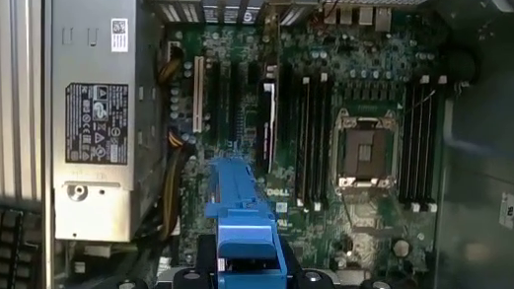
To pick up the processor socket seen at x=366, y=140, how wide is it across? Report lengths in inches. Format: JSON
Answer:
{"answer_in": 2.7}
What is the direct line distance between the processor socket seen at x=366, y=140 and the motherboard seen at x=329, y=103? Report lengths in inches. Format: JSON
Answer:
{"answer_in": 2.5}
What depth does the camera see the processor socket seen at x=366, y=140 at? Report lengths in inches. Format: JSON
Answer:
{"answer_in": 17.9}
